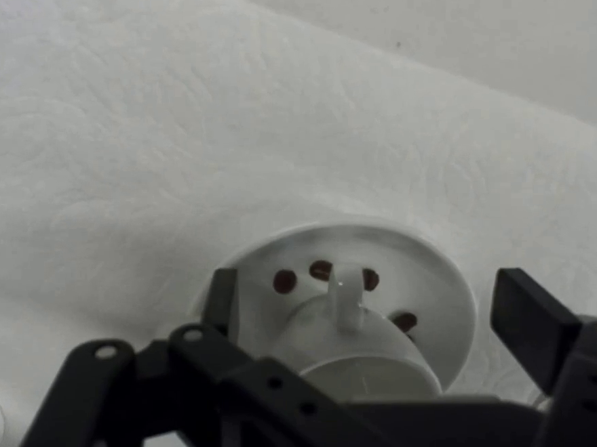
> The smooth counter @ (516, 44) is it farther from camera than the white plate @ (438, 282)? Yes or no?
No.
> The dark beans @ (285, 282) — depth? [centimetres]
It's roughly 20.1 cm from the lens.
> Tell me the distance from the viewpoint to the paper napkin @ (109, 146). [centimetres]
Depth: 17.1 cm.
